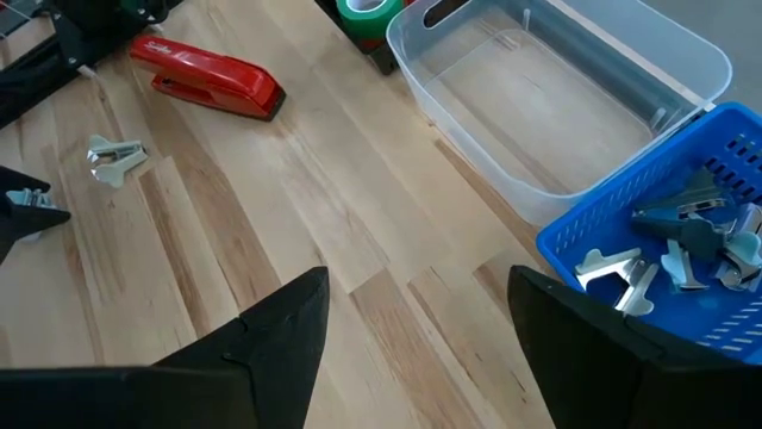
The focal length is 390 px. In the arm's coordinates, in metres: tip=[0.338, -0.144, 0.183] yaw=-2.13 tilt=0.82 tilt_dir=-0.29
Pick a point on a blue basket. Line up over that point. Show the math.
Blue basket: pixel (712, 316)
Where the gripper would land: (476, 344)
Error right in the image: about 0.151 m
Error up in the image: about 0.012 m
Image right, in the arm's axes = (cos(yaw), sin(yaw)) = (cos(-2.13), sin(-2.13)) = (-0.531, -0.848)
Image up, in the arm's axes = (-sin(yaw), cos(yaw)) = (0.848, -0.531)
Move = error right * image right + error up * image up = 0.151 * (-0.531, -0.848) + 0.012 * (0.848, -0.531) = (-0.070, -0.134) m
Goal = tip + move = (0.338, -0.144) + (-0.070, -0.134) = (0.268, -0.278) m
Length of the move = sqrt((-0.070)^2 + (-0.134)^2) = 0.151 m
Lined up before moving (within 0.02 m)? 0.151 >= 0.02, so no
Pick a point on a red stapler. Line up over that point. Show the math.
Red stapler: pixel (210, 79)
Where the gripper would land: (476, 344)
Error right in the image: about -0.230 m
Error up in the image: about 0.249 m
Image right, in the arm's axes = (cos(yaw), sin(yaw)) = (cos(-2.13), sin(-2.13)) = (-0.531, -0.848)
Image up, in the arm's axes = (-sin(yaw), cos(yaw)) = (0.848, -0.531)
Move = error right * image right + error up * image up = -0.230 * (-0.531, -0.848) + 0.249 * (0.848, -0.531) = (0.333, 0.063) m
Goal = tip + move = (0.338, -0.144) + (0.333, 0.063) = (0.671, -0.081) m
Length of the move = sqrt(0.333^2 + 0.063^2) = 0.339 m
Lined up before moving (within 0.02 m)? 0.339 >= 0.02, so no
